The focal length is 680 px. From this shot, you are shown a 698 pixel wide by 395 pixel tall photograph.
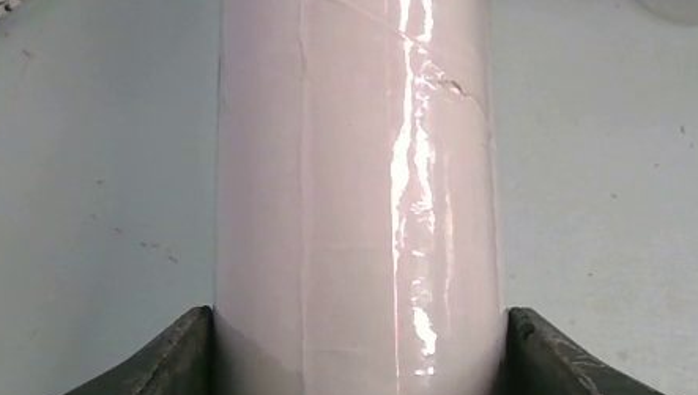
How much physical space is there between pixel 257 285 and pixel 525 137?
0.23m

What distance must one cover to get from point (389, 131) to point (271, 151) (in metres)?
0.02

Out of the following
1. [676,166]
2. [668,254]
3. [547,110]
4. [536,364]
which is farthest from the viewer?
[547,110]

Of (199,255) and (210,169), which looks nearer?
(199,255)

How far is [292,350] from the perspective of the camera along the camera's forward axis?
115 mm

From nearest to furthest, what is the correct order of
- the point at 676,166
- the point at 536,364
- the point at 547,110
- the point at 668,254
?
the point at 536,364 < the point at 668,254 < the point at 676,166 < the point at 547,110

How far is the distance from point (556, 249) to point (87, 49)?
263 millimetres

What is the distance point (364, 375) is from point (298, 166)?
0.128ft

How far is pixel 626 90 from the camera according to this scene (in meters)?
0.33

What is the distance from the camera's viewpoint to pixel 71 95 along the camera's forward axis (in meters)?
0.36

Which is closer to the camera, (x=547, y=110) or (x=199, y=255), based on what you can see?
(x=199, y=255)

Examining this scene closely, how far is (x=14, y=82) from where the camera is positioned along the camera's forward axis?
0.36 m

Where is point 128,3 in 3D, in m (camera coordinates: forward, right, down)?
(0.385, -0.121, -0.106)

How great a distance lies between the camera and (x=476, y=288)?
0.12 metres

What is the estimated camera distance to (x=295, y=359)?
115 millimetres

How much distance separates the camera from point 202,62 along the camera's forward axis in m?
0.36

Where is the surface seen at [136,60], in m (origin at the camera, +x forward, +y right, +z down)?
(0.364, -0.111, -0.071)

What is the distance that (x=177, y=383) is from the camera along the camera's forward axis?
11.0cm

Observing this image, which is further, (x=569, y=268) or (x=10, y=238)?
(x=10, y=238)

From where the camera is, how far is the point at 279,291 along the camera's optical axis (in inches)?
4.69

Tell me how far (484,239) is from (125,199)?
235mm

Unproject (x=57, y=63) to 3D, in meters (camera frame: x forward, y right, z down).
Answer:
(0.367, -0.154, -0.070)

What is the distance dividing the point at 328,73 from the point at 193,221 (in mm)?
202
